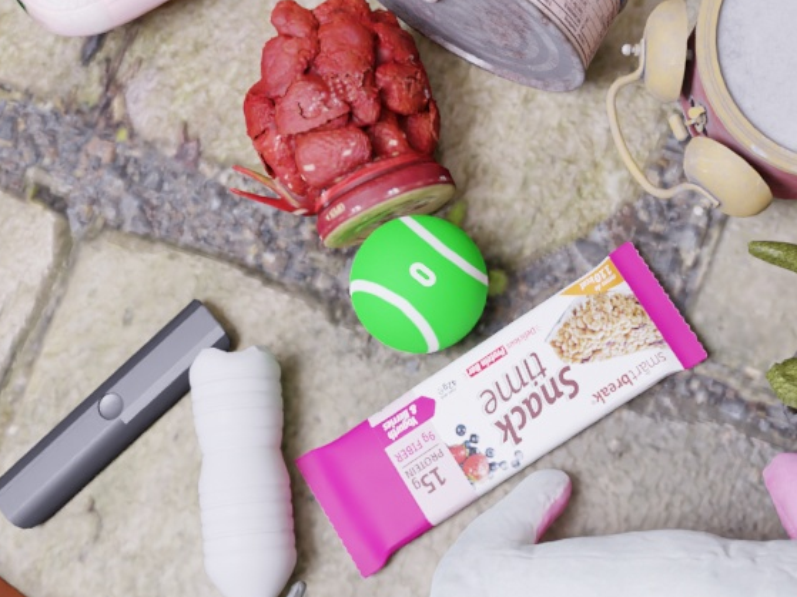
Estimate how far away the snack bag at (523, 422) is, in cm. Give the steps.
Edges: (325, 516), (668, 295)
Physical span ~ 19.6 cm
Span in pixels = sqrt((668 - 325)**2 + (516 - 295)**2) = 408 px
Focal length ~ 1310 px
Distance from the camera = focal length * physical span / span in pixels = 1310 * 19.6 / 408 = 62.9 cm
